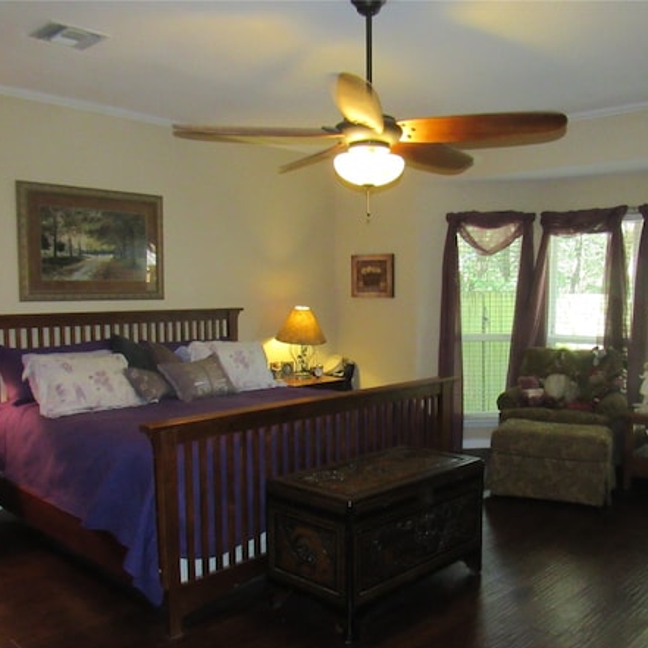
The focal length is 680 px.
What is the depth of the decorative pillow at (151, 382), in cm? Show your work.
Edge pixels: (130, 366), (156, 403)
Physical size ~ 26.2 cm
Size in pixels = sqrt((156 - 130)**2 + (403 - 366)**2) = 45 px
Depth = focal length * physical size / size in pixels = 680 * 26.2 / 45 = 395.9 cm
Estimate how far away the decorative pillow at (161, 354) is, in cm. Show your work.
Edge pixels: (141, 342), (180, 361)
Physical size ~ 27.9 cm
Size in pixels = sqrt((180 - 141)**2 + (361 - 342)**2) = 43 px
Depth = focal length * physical size / size in pixels = 680 * 27.9 / 43 = 441.2 cm
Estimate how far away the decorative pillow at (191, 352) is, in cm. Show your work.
Edge pixels: (175, 353), (212, 348)
Physical size ~ 25.2 cm
Size in pixels = sqrt((212 - 175)**2 + (353 - 348)**2) = 37 px
Depth = focal length * physical size / size in pixels = 680 * 25.2 / 37 = 463.1 cm
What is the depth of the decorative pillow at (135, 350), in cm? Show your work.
Edge pixels: (109, 347), (154, 359)
Physical size ~ 29.1 cm
Size in pixels = sqrt((154 - 109)**2 + (359 - 347)**2) = 47 px
Depth = focal length * physical size / size in pixels = 680 * 29.1 / 47 = 421.0 cm
